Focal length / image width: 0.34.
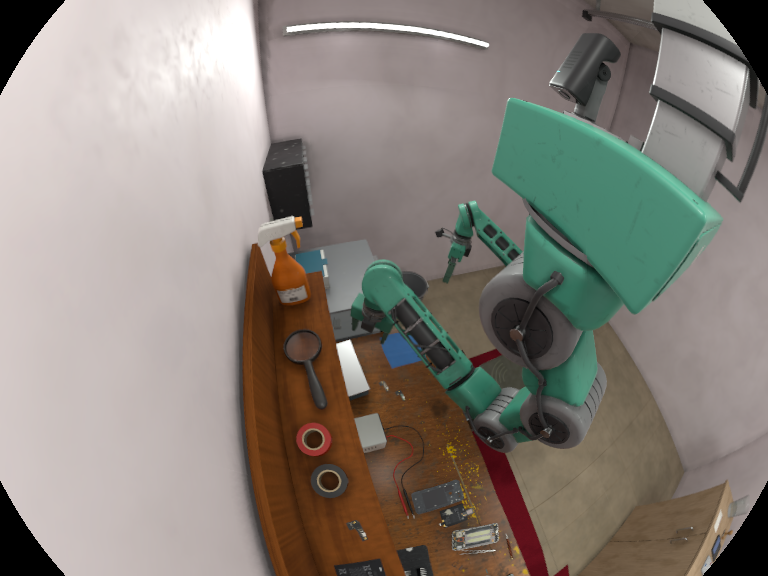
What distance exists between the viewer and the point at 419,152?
1.359 m

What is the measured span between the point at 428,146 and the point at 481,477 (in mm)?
1603

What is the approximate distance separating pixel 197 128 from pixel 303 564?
2.256 feet

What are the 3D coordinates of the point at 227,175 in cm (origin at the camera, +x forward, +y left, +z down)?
(44.0, 32.9, -23.7)

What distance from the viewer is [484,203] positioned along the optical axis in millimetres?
1782

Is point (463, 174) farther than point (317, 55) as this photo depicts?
Yes

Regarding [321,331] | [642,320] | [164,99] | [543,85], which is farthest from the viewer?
[642,320]

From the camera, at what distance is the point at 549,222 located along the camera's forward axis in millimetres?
168

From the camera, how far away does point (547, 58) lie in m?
0.953

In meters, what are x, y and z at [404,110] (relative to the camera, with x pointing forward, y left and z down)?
(1.145, -0.108, -0.939)

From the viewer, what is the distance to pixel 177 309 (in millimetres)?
222

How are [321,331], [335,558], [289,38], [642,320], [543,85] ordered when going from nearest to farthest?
[335,558] < [321,331] < [289,38] < [543,85] < [642,320]

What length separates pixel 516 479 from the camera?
1.159m

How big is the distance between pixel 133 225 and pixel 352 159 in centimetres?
130.8

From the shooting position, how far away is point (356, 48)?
32.91 inches

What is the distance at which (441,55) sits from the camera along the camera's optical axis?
932mm

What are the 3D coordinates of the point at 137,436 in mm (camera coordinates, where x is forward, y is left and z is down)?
(107, 186, 112)

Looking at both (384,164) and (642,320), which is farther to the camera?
(642,320)

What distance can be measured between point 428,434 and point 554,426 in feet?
1.973

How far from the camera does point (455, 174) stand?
1.534m

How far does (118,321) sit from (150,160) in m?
0.174

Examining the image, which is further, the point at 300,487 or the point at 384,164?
the point at 384,164

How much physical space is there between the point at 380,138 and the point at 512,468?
211.5 cm
